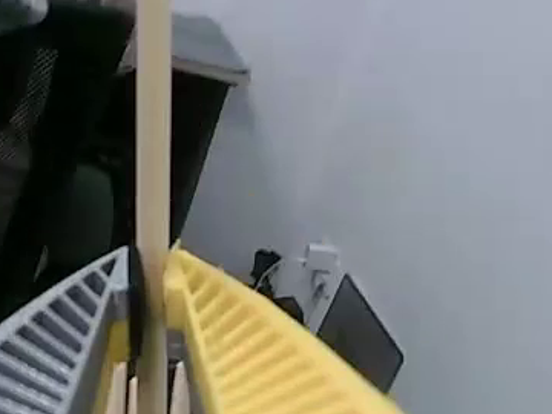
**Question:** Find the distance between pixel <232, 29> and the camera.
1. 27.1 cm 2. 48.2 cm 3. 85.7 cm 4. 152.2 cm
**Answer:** 4. 152.2 cm

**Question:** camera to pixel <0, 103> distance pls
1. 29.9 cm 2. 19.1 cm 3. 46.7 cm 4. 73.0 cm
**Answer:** 3. 46.7 cm

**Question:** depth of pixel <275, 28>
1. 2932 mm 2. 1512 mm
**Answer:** 2. 1512 mm

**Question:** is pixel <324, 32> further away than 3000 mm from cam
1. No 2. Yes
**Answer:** 1. No

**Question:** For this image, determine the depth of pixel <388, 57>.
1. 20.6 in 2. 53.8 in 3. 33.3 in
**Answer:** 2. 53.8 in

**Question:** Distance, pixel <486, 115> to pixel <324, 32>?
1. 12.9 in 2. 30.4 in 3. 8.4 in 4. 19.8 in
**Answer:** 4. 19.8 in

